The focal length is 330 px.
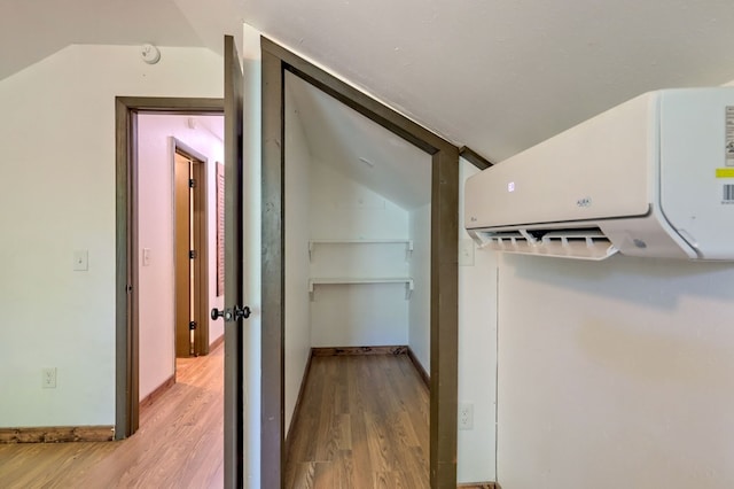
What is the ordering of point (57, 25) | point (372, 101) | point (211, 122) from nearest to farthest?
1. point (372, 101)
2. point (57, 25)
3. point (211, 122)

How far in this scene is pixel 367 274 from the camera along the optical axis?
3.42 metres

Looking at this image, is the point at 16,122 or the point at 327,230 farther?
the point at 327,230

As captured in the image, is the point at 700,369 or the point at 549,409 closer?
the point at 700,369

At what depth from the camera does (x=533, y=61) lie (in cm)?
79

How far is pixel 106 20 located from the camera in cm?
170

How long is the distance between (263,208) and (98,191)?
1324 millimetres

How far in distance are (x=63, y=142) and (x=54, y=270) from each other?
764 mm

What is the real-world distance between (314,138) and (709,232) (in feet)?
8.03

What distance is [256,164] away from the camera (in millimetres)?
1426

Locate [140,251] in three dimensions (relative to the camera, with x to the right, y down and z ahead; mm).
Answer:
(-1584, 52, 2283)

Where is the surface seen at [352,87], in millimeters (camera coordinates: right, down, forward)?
(-61, -667, 1392)

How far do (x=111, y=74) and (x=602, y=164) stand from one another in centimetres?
254

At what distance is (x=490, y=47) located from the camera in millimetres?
825

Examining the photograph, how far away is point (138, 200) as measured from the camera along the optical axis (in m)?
2.17

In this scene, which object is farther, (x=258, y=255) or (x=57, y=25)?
(x=57, y=25)

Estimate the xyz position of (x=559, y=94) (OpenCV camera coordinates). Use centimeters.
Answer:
(50, -39, 85)

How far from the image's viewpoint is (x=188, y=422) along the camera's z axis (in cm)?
211

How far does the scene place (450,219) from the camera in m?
1.46

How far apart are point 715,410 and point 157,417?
2.72 meters

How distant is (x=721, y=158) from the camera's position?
1.61ft

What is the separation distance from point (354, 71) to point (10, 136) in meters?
2.16

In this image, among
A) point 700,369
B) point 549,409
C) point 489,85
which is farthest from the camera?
point 549,409
